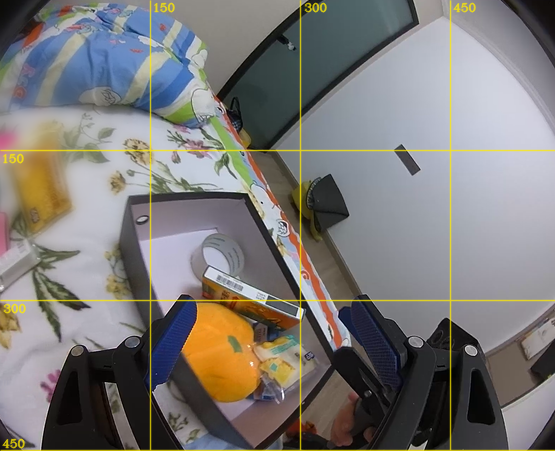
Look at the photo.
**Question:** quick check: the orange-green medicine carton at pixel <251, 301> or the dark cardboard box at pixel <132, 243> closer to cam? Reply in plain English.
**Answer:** I'd say the dark cardboard box.

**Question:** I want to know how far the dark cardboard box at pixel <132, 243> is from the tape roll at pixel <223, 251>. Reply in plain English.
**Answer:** About 8.3 inches apart.

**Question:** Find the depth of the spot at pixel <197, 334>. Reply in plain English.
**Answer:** It's roughly 8.5 inches from the lens.

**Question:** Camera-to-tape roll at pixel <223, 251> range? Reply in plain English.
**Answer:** Somewhere near 15.9 inches.

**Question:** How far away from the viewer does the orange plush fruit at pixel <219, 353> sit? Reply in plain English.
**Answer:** It's roughly 8.3 inches from the lens.

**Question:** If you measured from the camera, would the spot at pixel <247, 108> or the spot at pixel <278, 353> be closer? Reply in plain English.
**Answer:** The spot at pixel <278, 353> is nearer.

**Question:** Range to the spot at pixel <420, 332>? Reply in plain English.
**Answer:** The spot at pixel <420, 332> sits about 57.9 inches away.

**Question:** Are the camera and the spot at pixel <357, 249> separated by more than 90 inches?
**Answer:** nope

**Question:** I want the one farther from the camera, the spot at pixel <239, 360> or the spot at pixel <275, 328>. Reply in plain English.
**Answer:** That's the spot at pixel <275, 328>.

